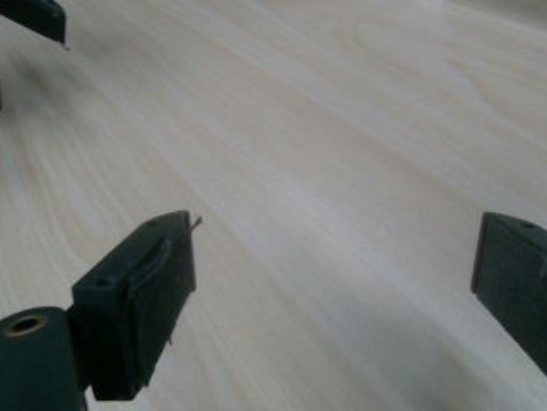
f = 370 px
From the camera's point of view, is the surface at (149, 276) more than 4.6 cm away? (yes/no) yes
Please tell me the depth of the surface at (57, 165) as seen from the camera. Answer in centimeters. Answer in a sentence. It's 21.8 cm away.
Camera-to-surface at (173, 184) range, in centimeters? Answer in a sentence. It's about 19.0 cm away.
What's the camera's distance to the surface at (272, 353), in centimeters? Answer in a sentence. The surface at (272, 353) sits about 13.3 cm away.
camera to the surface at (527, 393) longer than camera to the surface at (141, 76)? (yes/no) no
